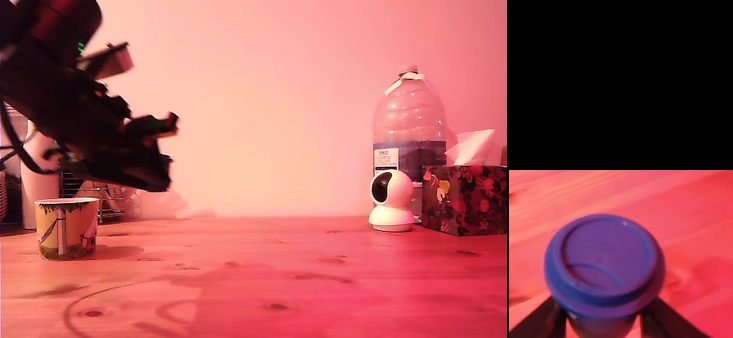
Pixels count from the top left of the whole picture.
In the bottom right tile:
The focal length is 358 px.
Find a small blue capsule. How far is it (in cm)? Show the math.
Location: (604, 268)
Endpoints: (564, 307), (643, 227)
Apparent size = √((643 − 564)² + (307 − 227)²) = 112 px
Real size ≈ 3.3 cm
Depth = focal length × real size / apparent size = 358 × 3.3 / 112 = 10.5 cm
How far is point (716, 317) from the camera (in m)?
0.24
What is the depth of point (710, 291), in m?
0.25
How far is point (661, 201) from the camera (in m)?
0.29
